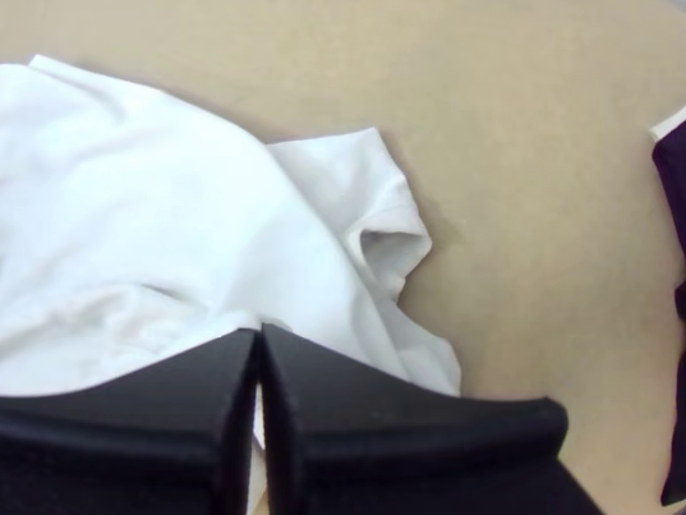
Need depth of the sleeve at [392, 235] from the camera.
The camera is 26.8 cm from the sleeve at [392, 235].
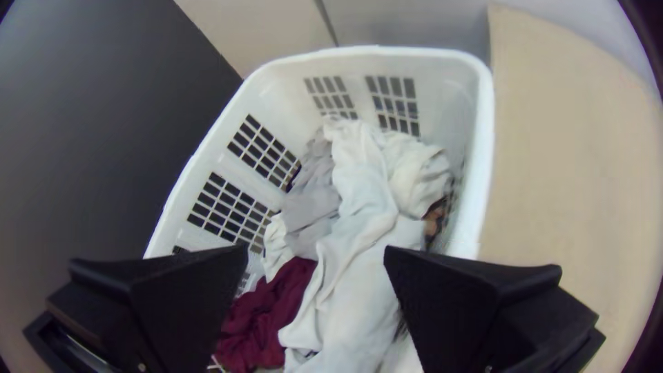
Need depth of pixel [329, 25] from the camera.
The camera is 53.4 cm from pixel [329, 25].
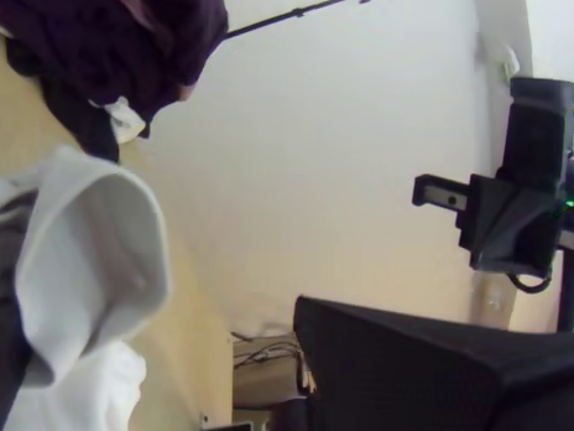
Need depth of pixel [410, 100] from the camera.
The camera is 175.4 cm from pixel [410, 100].
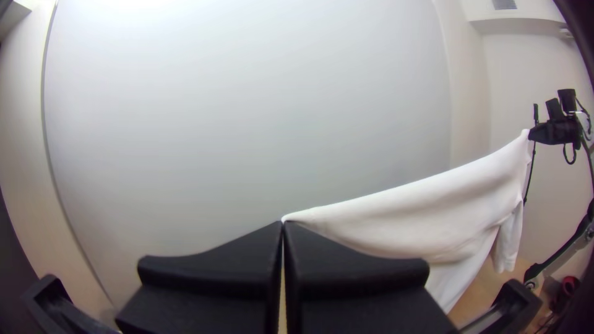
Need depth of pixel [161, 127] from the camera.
The camera is 54.5 cm from pixel [161, 127].
